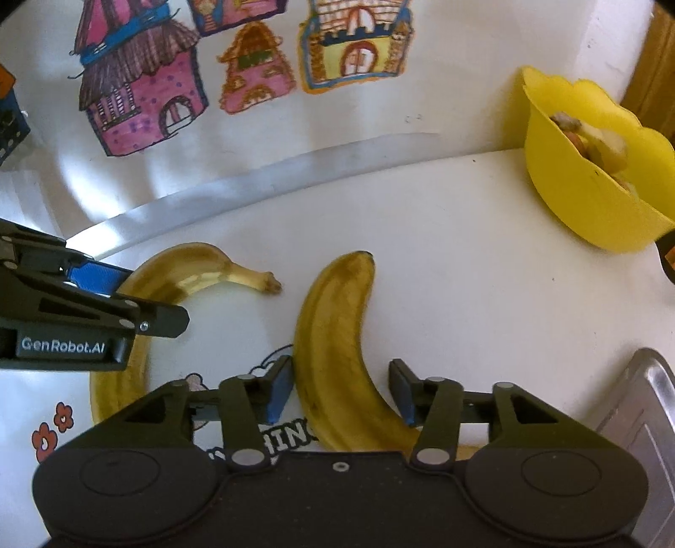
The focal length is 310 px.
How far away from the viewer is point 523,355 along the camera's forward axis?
17.8 cm

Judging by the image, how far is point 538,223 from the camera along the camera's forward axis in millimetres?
241

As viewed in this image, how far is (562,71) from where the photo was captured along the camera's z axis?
9.11 inches

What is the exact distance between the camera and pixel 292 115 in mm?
190

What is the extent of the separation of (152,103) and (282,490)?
0.198 m

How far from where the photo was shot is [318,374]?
13.2 centimetres

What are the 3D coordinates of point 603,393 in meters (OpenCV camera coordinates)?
(0.190, 0.075, 0.160)

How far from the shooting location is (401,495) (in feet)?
0.151

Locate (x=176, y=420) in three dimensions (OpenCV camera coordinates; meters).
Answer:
(-0.040, 0.032, 0.065)

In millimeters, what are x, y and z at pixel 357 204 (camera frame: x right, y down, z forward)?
(13, -67, 239)

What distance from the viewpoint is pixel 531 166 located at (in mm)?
240

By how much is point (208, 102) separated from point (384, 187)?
154mm

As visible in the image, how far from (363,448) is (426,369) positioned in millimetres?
72

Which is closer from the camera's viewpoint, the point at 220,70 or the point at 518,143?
the point at 220,70

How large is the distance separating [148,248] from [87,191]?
2.75 inches

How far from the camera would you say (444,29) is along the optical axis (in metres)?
0.167

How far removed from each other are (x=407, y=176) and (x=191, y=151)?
0.178m

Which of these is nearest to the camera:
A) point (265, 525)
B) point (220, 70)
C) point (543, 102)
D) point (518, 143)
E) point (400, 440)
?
point (265, 525)

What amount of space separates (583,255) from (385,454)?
280 mm

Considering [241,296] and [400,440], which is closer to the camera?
[400,440]

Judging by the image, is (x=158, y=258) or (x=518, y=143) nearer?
(x=158, y=258)

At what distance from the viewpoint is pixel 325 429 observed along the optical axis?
122 millimetres

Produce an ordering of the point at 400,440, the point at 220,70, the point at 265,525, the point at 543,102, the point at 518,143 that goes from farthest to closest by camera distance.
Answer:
the point at 518,143
the point at 543,102
the point at 220,70
the point at 400,440
the point at 265,525
